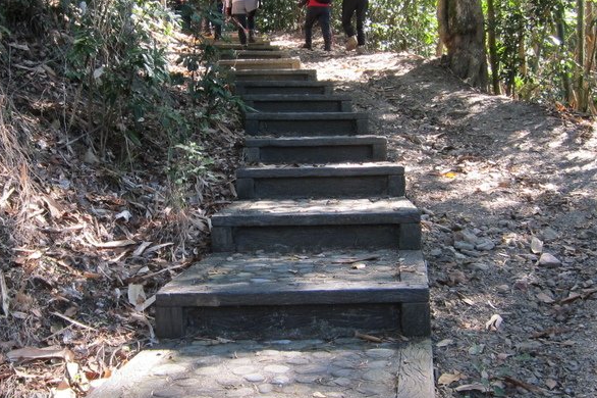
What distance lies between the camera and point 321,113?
6.42 metres

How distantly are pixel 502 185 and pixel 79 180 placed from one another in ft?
9.95

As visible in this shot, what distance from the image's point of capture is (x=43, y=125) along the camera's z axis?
14.9ft

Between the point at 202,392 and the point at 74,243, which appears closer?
the point at 202,392

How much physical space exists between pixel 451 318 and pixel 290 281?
2.71 feet

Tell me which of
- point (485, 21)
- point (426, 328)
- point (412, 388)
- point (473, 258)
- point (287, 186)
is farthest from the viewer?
point (485, 21)

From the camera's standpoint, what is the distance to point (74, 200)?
4194mm

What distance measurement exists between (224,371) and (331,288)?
695 millimetres

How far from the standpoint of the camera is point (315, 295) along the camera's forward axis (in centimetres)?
348

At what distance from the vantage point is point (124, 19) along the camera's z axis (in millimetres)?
4787

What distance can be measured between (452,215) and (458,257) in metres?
0.63

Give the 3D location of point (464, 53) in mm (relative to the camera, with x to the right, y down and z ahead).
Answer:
(1935, -1709, 8710)

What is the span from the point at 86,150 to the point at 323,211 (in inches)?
62.1

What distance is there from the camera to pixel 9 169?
3892 millimetres

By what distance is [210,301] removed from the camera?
3.48m

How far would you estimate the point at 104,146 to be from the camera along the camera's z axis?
4722mm

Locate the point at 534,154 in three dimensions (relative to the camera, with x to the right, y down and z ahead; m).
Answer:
(1.90, -0.36, 6.05)

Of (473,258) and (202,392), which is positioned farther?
(473,258)

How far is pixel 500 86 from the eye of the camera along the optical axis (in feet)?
32.1

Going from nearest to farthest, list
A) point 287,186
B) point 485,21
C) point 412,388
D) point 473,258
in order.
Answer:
point 412,388
point 473,258
point 287,186
point 485,21

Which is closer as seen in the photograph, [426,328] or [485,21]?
[426,328]

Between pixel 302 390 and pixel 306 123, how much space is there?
379 centimetres

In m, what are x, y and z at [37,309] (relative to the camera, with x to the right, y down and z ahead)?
(-1.23, 0.52, 3.36)
